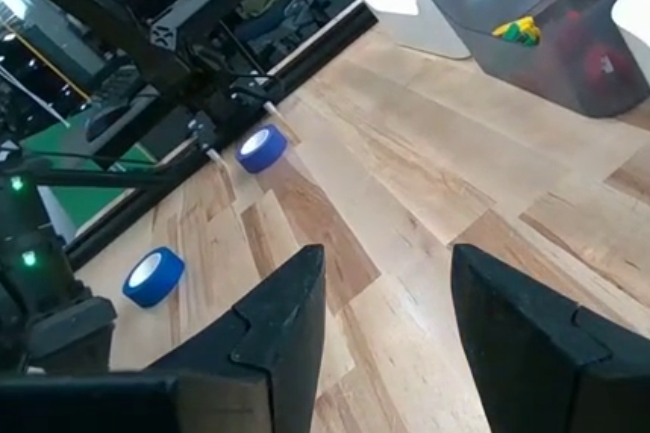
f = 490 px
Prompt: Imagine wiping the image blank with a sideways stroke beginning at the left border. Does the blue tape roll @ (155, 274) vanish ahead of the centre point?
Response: yes

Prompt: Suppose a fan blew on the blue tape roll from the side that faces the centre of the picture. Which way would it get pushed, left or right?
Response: left

